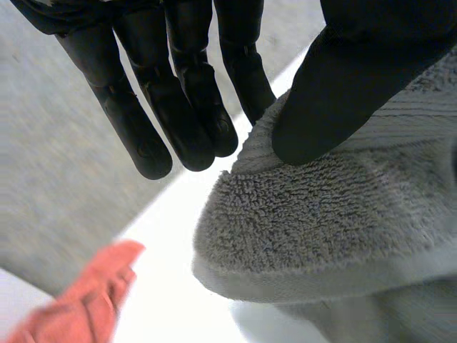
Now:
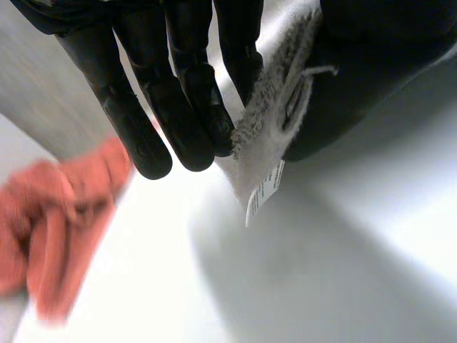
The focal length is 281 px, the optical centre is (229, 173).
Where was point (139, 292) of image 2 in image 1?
out of view
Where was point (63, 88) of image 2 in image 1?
[42, 215]
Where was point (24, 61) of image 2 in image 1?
[0, 196]
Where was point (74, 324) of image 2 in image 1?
out of view
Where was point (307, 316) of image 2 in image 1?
out of view
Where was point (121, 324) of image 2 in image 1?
out of view
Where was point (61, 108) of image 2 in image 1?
[40, 234]
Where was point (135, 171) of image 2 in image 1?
[119, 323]
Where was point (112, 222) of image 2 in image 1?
out of view
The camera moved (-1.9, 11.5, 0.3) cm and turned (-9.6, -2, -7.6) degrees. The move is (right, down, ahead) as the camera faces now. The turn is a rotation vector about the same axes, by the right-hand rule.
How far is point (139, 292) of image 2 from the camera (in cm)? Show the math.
Match in image 1: out of view, so can't triangulate
Depth ~ 21.9 cm
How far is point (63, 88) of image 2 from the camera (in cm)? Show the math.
Match in image 1: (42, 215)
Lens distortion: small
With the camera's turn undone = (42, 215) rotated by (9.6, 2, 7.6) degrees = (56, 144)
Parallax in y = 144 - 88 = 56 px
Pixels from centre = 144 - 173 = -29 px
Depth = (focal length * move down - pixels from centre * move ahead) / parallax = (281 * 11.5 - (-29) * 0.3) / 56 = (3231.5 - (-8.7)) / 56 = 3240.2 / 56 = 57.9 cm
